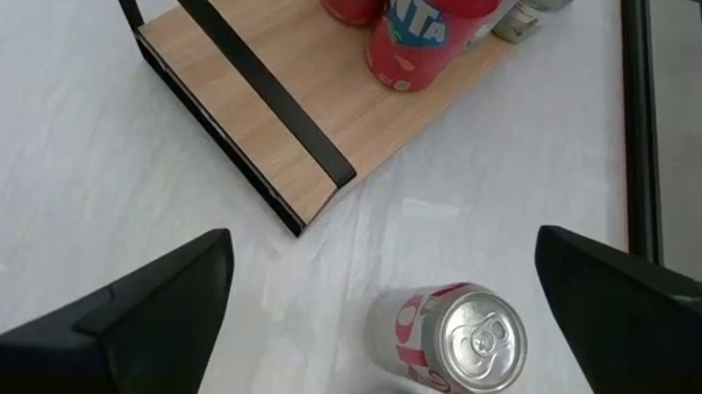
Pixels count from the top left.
Question: Give the 3D distance separating the spot at 119,242 and the spot at 236,0.
A. 0.041 m B. 0.208 m C. 0.070 m D. 0.121 m
Answer: B

Question: The spot at 42,18 or the spot at 691,44: which one is farther away from the camera?
A. the spot at 691,44 B. the spot at 42,18
Answer: A

Question: Which one's further back, the spot at 626,233 or the spot at 236,0?
A. the spot at 626,233 B. the spot at 236,0
Answer: A

Question: How far into the scene is the spot at 119,242, counting from the camera?
A. 0.545 m B. 0.327 m
Answer: B

Question: Can you measure the spot at 42,18 to the spot at 691,44?
A. 0.775 m B. 3.958 m C. 1.335 m D. 2.299 m
Answer: D

